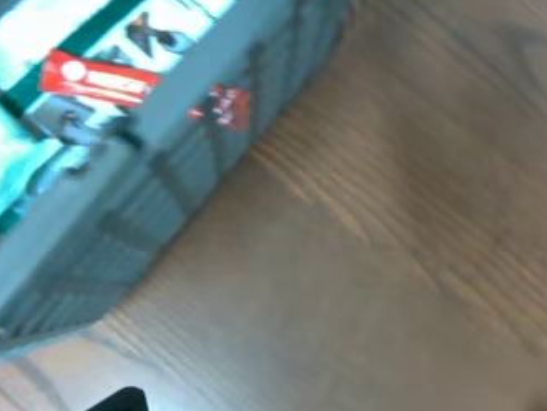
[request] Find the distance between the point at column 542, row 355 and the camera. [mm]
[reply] The point at column 542, row 355 is at a depth of 438mm.
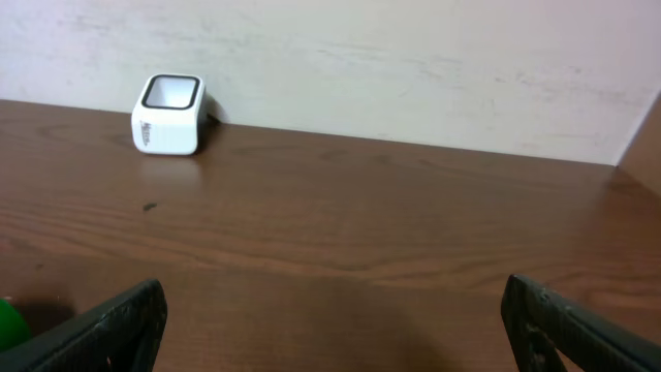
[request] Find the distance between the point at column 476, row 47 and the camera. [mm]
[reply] The point at column 476, row 47 is at a depth of 526mm.
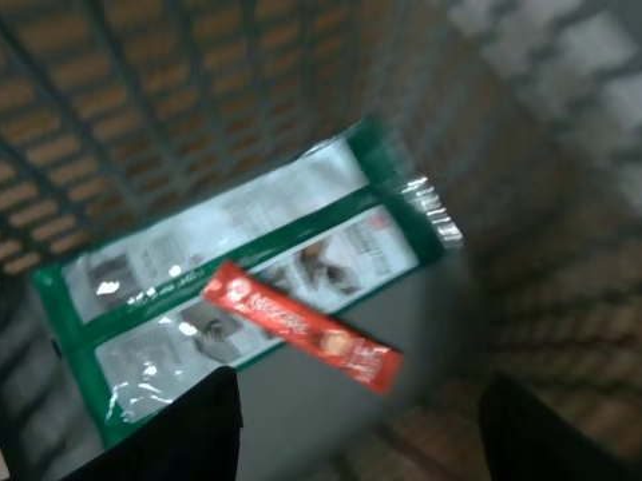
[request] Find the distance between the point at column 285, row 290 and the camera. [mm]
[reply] The point at column 285, row 290 is at a depth of 359mm.
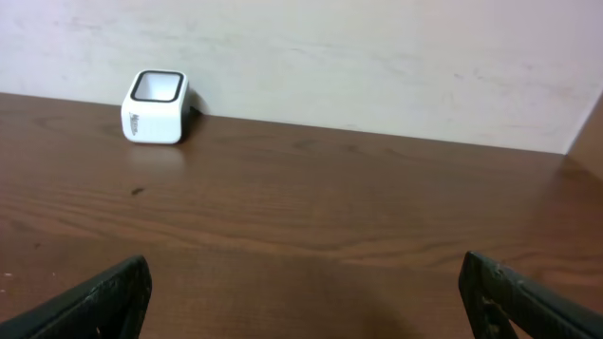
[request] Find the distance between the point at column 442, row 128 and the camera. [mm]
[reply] The point at column 442, row 128 is at a depth of 606mm.
